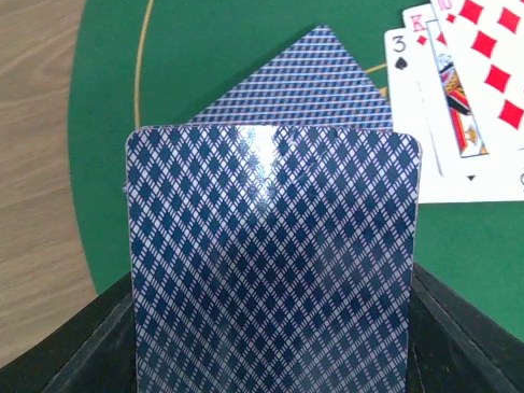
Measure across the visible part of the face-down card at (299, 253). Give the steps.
Actual span ≈ 5.2 cm
Endpoints: (130, 253), (411, 253)
Apparent span = 411 − 130 = 281 px
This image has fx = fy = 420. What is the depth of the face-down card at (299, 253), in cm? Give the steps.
Depth = focal length × actual span ÷ apparent span = 420 × 5.2 ÷ 281 = 7.8 cm
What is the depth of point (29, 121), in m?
0.22
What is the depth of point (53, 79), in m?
0.22
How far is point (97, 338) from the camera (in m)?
0.06
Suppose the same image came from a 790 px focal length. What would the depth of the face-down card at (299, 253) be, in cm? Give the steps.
Depth = focal length × actual span ÷ apparent span = 790 × 5.2 ÷ 281 = 14.6 cm
